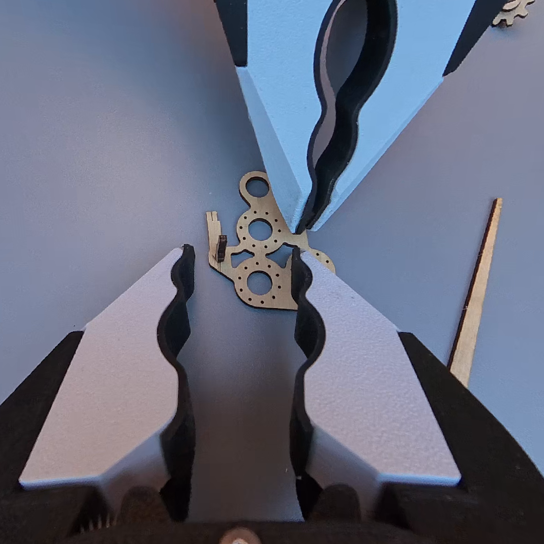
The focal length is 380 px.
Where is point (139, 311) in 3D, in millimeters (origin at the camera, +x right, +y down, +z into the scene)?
(-35, 11, 98)

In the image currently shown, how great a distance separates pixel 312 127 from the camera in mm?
119

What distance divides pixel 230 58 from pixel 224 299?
0.12 metres

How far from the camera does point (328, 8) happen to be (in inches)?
3.97

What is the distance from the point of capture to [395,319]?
0.16 metres

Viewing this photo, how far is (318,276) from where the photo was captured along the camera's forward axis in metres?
0.12

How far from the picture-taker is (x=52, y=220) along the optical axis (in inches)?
5.86

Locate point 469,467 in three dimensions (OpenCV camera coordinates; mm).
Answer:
(32, 33, 65)

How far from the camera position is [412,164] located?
18.8 centimetres

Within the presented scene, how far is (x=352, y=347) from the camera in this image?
0.296 feet

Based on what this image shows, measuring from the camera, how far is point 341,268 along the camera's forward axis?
0.16m

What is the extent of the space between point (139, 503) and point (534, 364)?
0.546 feet

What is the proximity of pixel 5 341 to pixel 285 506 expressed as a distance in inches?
4.51

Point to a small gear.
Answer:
[514,6]
